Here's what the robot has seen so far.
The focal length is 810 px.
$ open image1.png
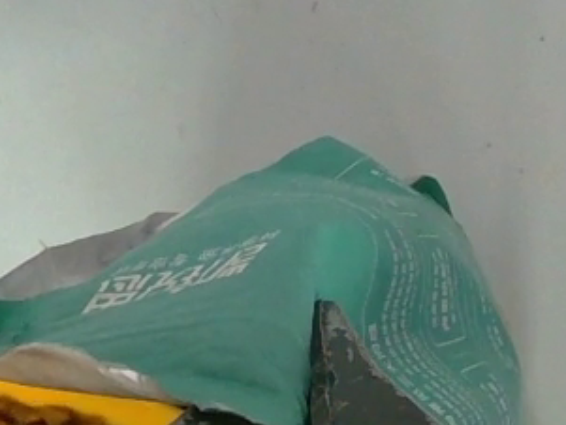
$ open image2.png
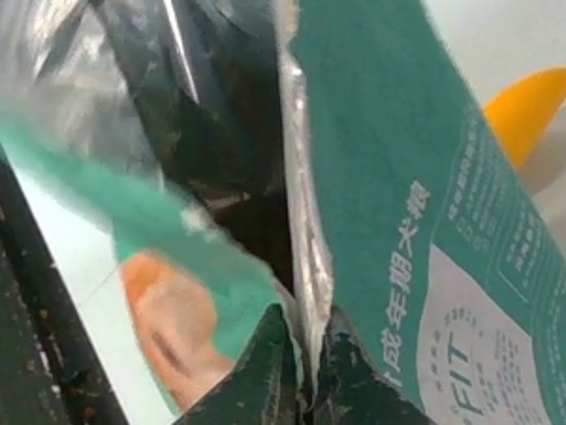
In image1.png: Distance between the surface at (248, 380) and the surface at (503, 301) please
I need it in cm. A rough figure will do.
44 cm.
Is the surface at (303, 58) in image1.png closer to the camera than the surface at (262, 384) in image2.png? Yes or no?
No.
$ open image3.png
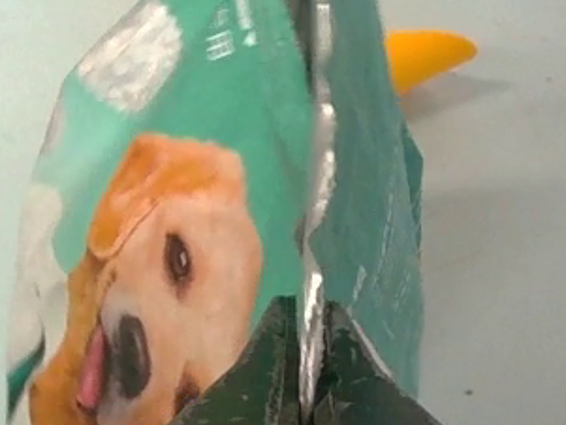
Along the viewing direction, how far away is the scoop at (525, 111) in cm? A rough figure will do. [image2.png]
49 cm.
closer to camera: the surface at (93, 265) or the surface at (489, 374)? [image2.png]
The surface at (489, 374).
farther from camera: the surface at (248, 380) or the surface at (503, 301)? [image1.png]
The surface at (503, 301).
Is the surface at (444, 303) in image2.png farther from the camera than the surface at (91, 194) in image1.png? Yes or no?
No.
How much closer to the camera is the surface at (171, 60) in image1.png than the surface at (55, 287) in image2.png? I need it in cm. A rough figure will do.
9 cm.
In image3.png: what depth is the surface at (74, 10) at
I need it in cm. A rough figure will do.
50 cm.
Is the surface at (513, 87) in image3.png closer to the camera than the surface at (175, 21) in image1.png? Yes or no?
No.
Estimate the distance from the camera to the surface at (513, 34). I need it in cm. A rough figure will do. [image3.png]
62 cm.
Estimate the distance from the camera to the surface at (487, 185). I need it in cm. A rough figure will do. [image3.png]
57 cm.
